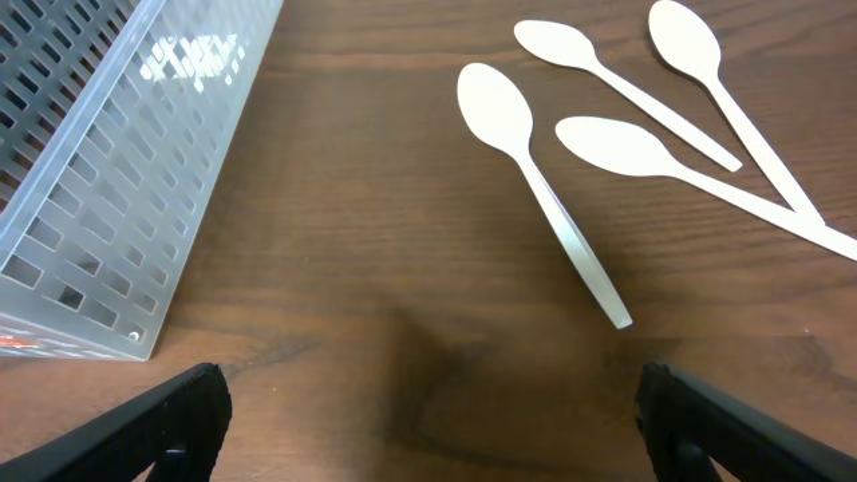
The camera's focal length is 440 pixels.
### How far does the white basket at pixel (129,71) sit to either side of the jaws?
left by 4.8 inches

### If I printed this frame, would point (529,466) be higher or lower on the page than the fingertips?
lower

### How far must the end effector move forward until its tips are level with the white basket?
about 4.6 inches

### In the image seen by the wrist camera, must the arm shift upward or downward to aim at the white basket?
up

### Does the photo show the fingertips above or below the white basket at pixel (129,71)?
below

